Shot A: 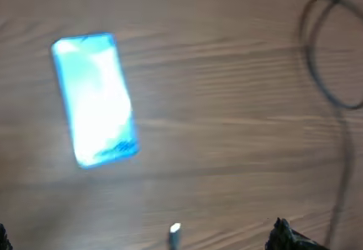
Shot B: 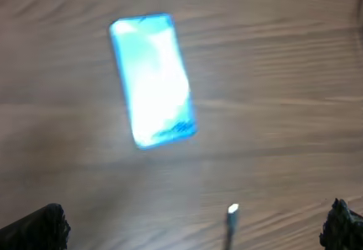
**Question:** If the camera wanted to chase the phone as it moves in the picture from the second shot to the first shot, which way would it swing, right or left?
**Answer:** left

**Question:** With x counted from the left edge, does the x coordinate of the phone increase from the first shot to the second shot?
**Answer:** yes

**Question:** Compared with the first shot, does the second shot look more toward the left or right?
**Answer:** left

